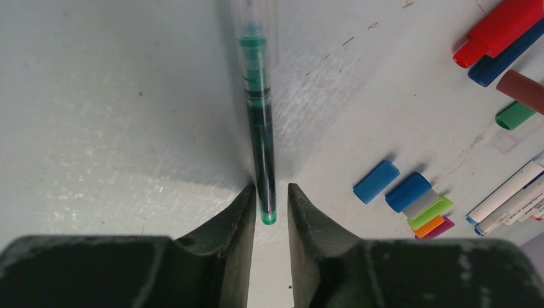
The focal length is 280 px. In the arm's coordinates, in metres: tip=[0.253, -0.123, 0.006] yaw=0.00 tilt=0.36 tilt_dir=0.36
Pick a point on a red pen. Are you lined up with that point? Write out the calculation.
Red pen: at (514, 16)
Where the gripper would land: (269, 187)
Error right in the picture ≈ 0.107 m
Error up in the picture ≈ 0.078 m
Picture right, in the arm's axes = (cos(yaw), sin(yaw)) = (cos(0.00), sin(0.00)) = (1.000, 0.000)
Picture up, in the arm's axes = (-sin(yaw), cos(yaw)) = (0.000, 1.000)
Move = error right × picture right + error up × picture up = 0.107 × (1.000, 0.000) + 0.078 × (0.000, 1.000) = (0.107, 0.078) m
Target = tip + move = (0.253, -0.123) + (0.107, 0.078) = (0.360, -0.045) m
Length of the move = √(0.107² + 0.078²) = 0.132 m
Lined up (within 0.02 m)? 0.132 ≥ 0.02, so no
